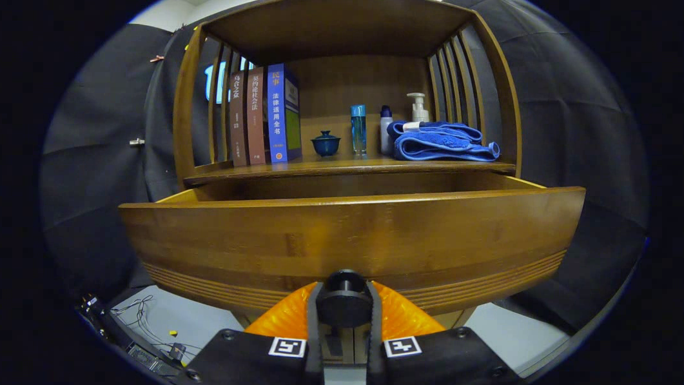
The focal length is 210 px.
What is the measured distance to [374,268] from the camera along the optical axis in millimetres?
136

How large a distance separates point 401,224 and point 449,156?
22.8cm

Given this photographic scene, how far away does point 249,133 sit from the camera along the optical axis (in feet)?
1.40

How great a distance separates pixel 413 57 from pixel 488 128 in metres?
0.49

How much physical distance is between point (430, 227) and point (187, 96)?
1.334 ft

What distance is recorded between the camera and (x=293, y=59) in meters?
0.52

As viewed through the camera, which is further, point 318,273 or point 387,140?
point 387,140

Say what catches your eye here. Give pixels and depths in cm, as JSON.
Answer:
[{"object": "wooden drawer", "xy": [352, 236], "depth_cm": 13.2}, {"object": "folded blue towel", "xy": [442, 141], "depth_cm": 29.4}, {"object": "countertop", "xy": [349, 166], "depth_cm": 26.6}, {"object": "pump bottle", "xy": [418, 108], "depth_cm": 47.6}, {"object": "small blue lidded cup", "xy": [325, 143], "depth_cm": 48.6}, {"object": "slim blue bottle", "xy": [358, 129], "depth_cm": 49.5}]

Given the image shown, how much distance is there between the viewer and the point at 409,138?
0.31 meters

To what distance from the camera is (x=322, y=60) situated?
52.5 cm

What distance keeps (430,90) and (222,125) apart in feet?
1.88

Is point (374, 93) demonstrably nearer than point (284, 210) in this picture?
No

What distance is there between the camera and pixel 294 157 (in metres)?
0.51

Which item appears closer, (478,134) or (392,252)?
(392,252)

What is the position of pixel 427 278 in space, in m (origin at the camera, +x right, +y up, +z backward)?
(0.064, -0.074, -0.137)

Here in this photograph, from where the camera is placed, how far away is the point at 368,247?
133 mm

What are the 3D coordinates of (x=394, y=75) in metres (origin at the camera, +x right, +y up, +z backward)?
(0.153, 0.407, -0.529)

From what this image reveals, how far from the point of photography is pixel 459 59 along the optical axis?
1.069 feet
